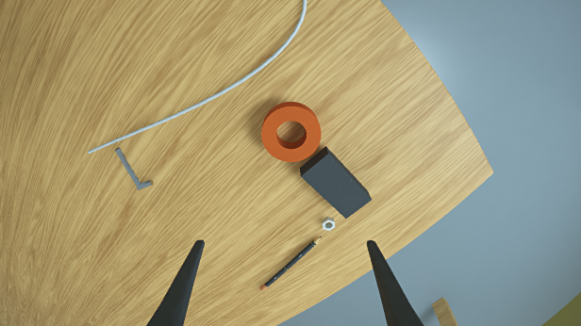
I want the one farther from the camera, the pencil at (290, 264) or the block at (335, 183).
pencil
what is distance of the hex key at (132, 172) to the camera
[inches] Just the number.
13.1
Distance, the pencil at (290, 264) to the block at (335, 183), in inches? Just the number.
6.1
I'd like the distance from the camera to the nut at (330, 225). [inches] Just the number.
14.9
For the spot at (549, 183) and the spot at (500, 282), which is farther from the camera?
spot at (500, 282)
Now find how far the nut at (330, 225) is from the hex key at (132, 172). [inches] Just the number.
10.5
